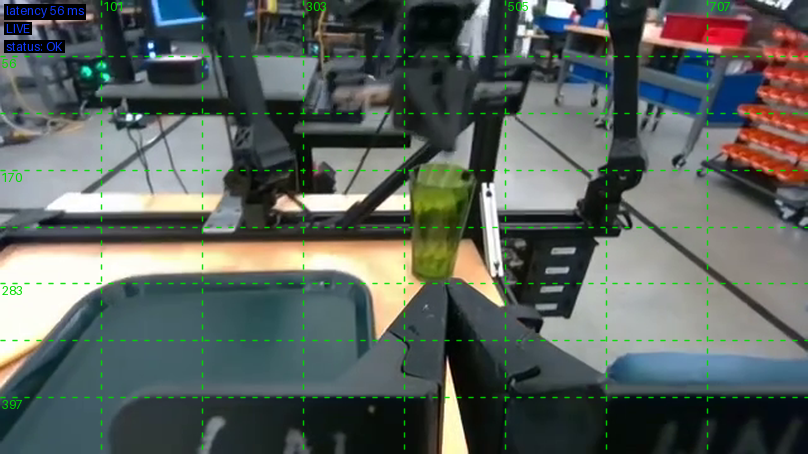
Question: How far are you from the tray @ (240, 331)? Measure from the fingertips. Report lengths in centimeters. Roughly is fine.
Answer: 45 centimeters

